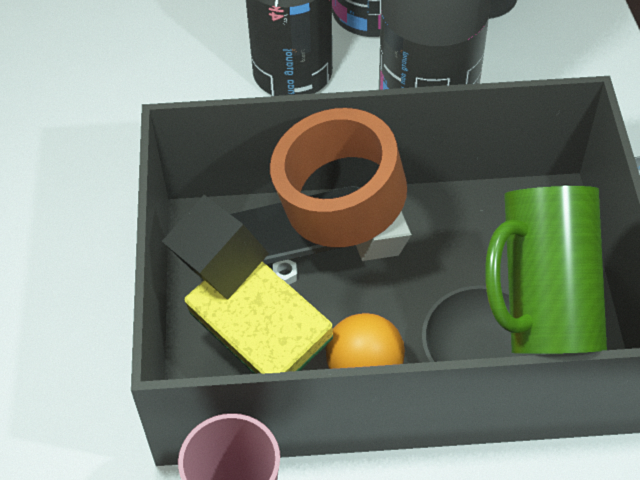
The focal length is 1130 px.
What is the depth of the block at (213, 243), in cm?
84.4
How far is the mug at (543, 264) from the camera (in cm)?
76.0
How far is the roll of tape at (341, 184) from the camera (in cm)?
89.9
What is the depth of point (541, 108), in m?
0.93
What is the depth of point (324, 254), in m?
0.96
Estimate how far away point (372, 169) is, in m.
0.98
